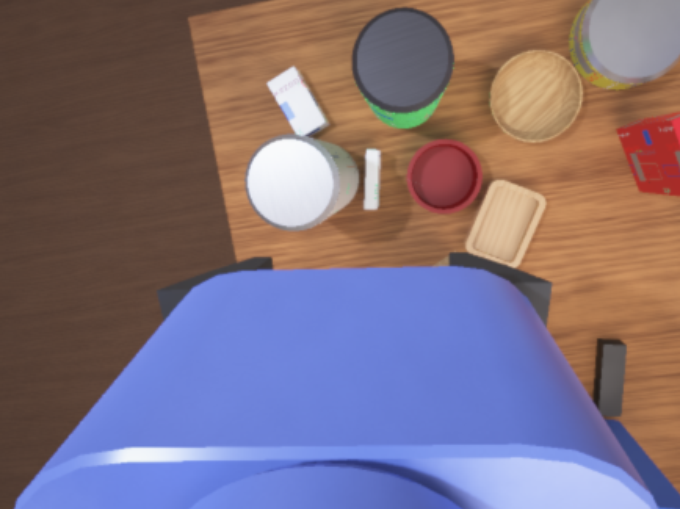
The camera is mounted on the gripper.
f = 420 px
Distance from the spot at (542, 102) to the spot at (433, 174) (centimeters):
11.5
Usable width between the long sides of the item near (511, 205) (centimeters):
4.1
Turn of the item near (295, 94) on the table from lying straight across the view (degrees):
59
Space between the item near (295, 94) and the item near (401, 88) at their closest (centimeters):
4.2
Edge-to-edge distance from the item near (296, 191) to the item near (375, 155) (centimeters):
0.9
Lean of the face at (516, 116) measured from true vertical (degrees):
89
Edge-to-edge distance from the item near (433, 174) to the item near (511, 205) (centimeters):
1.0
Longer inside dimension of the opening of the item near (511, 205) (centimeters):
6.2
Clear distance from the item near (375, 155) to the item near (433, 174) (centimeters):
2.5
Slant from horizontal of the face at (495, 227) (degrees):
0
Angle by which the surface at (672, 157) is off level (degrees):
90
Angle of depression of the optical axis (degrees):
75
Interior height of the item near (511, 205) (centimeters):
0.8
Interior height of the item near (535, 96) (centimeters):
1.8
